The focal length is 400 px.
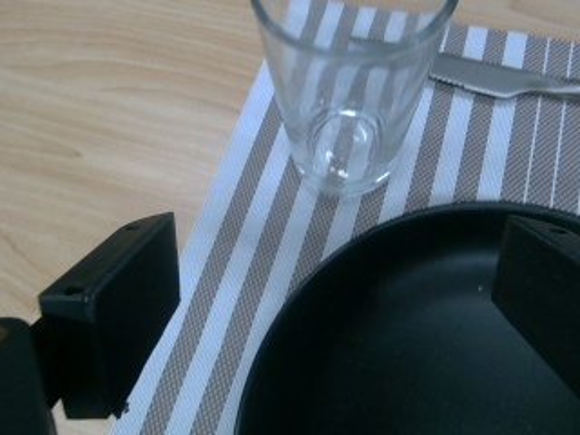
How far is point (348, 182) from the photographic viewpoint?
18.9 cm

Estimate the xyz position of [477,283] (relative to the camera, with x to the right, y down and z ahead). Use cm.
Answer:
(8.6, 3.0, 17.9)

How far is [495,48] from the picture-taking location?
0.23m

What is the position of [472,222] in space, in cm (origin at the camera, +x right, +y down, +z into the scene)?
(8.2, 0.2, 17.6)

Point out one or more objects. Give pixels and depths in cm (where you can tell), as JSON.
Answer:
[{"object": "glass", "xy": [348, 89]}, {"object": "striped mat", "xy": [475, 144], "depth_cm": 21.2}, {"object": "black plate", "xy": [421, 345], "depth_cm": 17.6}]

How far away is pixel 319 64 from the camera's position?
11.3 cm

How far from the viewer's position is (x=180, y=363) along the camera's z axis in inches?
7.56

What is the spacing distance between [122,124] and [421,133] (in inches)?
7.06

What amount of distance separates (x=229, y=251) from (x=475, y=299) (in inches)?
4.82

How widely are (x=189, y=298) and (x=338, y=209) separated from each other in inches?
3.53

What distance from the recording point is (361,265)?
0.581 feet

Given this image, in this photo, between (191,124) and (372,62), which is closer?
(372,62)

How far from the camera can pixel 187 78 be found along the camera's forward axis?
0.823ft

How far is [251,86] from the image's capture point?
243mm

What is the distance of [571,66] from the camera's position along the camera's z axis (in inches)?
8.72

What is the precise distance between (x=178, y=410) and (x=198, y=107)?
0.551ft

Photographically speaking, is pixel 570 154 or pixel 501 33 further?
pixel 501 33
